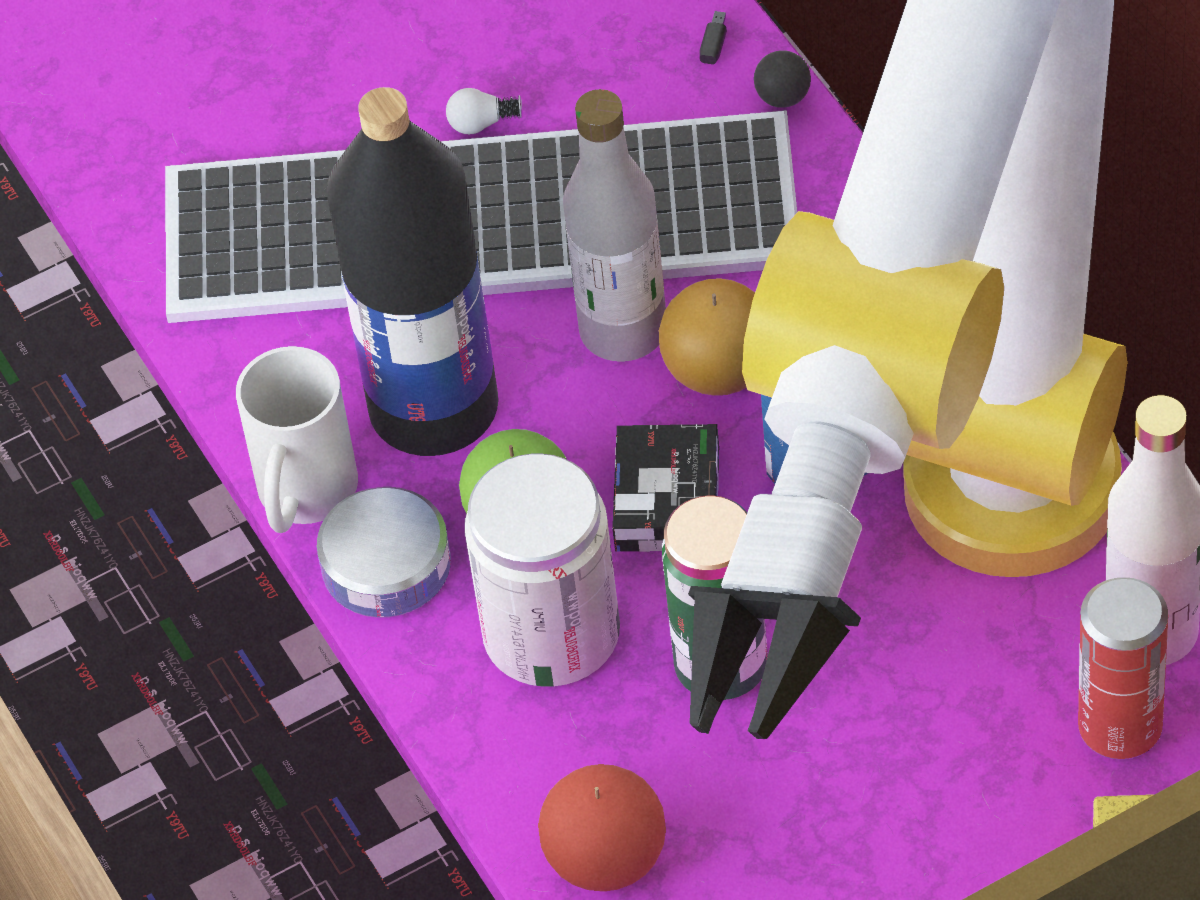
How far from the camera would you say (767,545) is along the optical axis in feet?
8.425

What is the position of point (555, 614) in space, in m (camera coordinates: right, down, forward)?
(-0.028, 0.103, 2.919)

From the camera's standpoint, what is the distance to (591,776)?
286.8 cm

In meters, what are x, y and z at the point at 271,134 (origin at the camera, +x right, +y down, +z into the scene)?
(-0.231, -0.221, 3.277)

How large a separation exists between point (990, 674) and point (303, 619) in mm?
1034

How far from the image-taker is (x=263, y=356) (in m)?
3.031

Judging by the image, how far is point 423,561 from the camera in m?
3.013

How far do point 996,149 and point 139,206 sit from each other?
84.6 centimetres

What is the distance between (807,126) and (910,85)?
25.86 inches

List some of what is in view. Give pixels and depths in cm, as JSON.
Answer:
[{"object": "ball", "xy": [782, 79], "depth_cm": 322.7}, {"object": "bottle", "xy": [612, 237], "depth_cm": 303.0}]

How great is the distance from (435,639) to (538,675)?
0.273 ft

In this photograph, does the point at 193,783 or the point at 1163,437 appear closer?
the point at 1163,437

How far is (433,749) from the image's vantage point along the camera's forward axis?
297.1 cm

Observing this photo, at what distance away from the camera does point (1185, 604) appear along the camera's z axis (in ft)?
9.583

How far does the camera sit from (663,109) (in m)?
3.264

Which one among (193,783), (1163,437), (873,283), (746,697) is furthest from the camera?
(193,783)

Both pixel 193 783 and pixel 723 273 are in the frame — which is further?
pixel 193 783

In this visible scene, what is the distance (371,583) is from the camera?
3.006m
